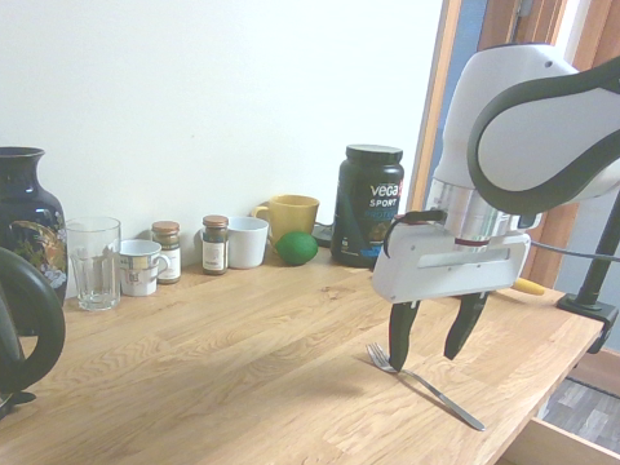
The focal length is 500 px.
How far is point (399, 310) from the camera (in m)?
0.58
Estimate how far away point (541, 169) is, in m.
0.37
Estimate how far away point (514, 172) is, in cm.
38.1
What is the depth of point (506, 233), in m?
0.55
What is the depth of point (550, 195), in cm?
37.8
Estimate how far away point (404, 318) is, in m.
0.57
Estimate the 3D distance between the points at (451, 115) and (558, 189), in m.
0.17
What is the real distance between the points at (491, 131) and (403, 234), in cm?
14.5
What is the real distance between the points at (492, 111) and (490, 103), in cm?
1.8
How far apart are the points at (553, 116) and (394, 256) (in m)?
0.19
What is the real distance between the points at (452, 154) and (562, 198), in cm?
15.4
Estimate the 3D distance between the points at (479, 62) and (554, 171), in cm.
17.1
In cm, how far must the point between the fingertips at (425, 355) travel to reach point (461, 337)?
4.9
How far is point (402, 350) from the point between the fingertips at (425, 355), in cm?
5.6
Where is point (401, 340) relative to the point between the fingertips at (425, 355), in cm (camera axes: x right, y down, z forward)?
-4.3, -2.2, -4.1
